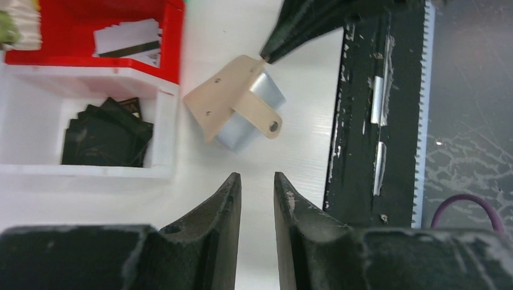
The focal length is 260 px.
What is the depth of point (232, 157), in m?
0.352
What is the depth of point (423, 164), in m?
0.351
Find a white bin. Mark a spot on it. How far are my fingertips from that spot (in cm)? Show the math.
Where the fingertips would meet: at (257, 178), depth ≈ 14.9 cm
White bin: at (47, 93), depth ≈ 33.3 cm
Ahead = object depth - fingertip depth = 33.3 - 14.9 = 18.4 cm
Right of the fingertips ≈ -27.2 cm
Down from the fingertips ≈ -8.6 cm
Total distance = sqrt(ahead^2 + right^2 + down^2) = sqrt(18.4^2 + (-27.2)^2 + (-8.6)^2) = 33.9 cm
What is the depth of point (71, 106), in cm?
35.9
